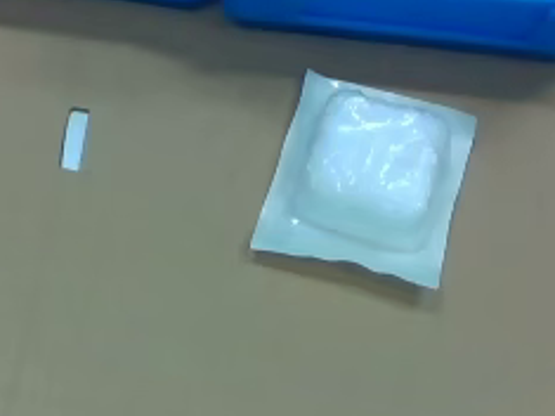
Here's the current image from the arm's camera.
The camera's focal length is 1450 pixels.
Q1. The cotton packet @ (367, 185) — how wide is it in reality? [cm] A rough figure will do.
A1. 7

